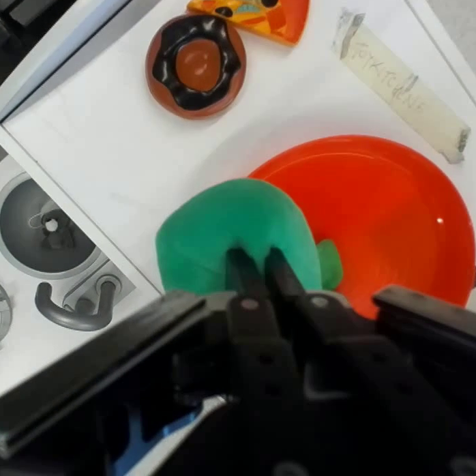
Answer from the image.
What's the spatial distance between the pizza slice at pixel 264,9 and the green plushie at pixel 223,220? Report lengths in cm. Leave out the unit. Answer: 17.1
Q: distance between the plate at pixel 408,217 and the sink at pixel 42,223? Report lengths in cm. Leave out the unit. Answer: 54.5
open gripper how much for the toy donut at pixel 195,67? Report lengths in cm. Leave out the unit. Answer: 5.8
